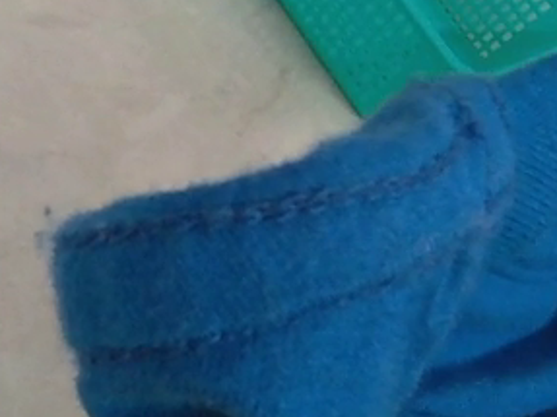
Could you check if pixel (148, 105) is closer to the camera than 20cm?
Nope.

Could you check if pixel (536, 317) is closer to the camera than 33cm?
Yep.

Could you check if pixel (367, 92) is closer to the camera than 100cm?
Yep.

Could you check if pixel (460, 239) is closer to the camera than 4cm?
Nope.

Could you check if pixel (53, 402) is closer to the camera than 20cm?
Nope.

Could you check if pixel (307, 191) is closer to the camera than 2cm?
Nope.

